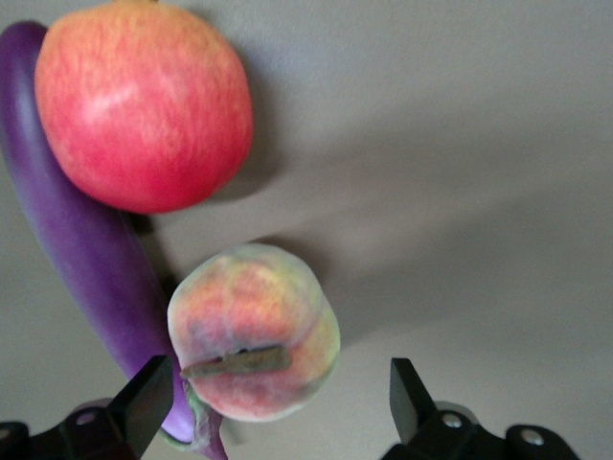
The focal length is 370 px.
1. Trading the positions of the red-yellow pomegranate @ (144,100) and the peach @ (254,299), which of them, the red-yellow pomegranate or the peach, moves to the right?
the red-yellow pomegranate
2. Suppose this photo were printed on window glass so it reads correctly from indoors. Seen from outdoors, is the red-yellow pomegranate to the right or left of the peach?
right
